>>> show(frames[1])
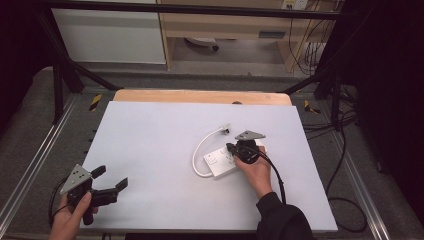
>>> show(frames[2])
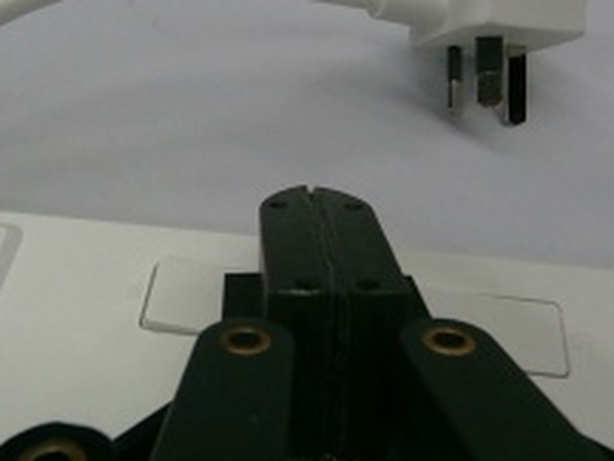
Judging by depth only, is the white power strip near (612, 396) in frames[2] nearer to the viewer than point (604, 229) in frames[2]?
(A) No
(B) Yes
(B) Yes

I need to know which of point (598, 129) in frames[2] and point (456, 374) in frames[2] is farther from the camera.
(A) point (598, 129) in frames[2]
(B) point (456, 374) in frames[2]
(A) point (598, 129) in frames[2]

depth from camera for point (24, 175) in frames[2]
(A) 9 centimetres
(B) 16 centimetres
(B) 16 centimetres

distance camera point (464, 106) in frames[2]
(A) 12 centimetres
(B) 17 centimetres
(B) 17 centimetres

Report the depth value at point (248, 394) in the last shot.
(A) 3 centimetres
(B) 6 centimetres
(B) 6 centimetres

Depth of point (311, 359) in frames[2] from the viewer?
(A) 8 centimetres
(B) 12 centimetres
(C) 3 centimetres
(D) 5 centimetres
(A) 8 centimetres

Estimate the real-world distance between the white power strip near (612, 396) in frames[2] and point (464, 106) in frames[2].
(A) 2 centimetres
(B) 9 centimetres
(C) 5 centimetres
(B) 9 centimetres

